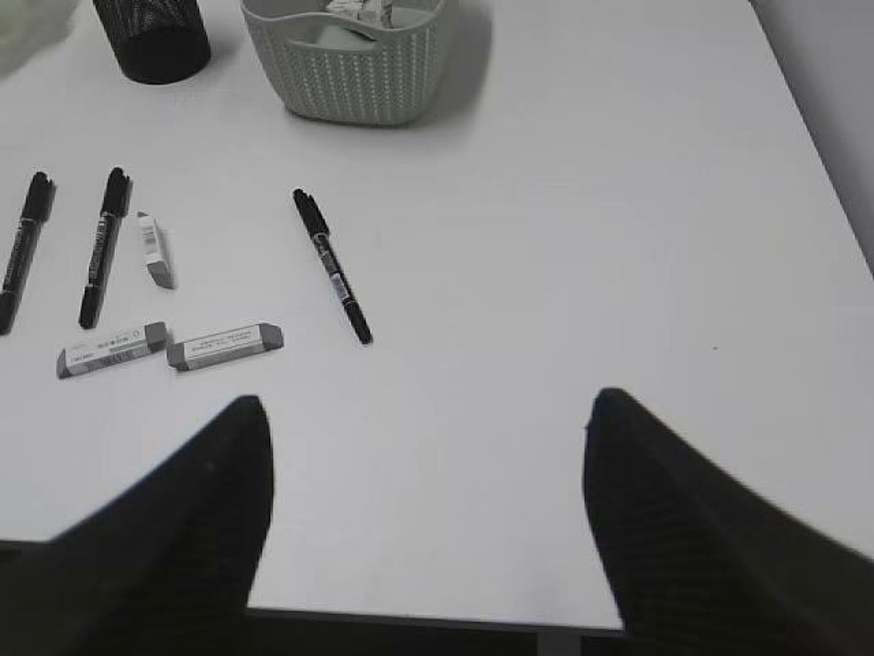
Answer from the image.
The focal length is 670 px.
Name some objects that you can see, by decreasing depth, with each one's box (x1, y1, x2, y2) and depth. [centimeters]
- black mesh pen holder: [94, 0, 210, 85], 54.4 cm
- white object: [0, 0, 874, 627], 48.0 cm
- gray plastic basket: [242, 0, 459, 126], 48.0 cm
- black marker pen: [79, 168, 130, 329], 47.3 cm
- black marker pen: [294, 190, 373, 344], 45.2 cm
- white object: [138, 212, 173, 290], 42.6 cm
- white object: [167, 324, 284, 370], 39.5 cm
- white object: [56, 323, 167, 379], 39.0 cm

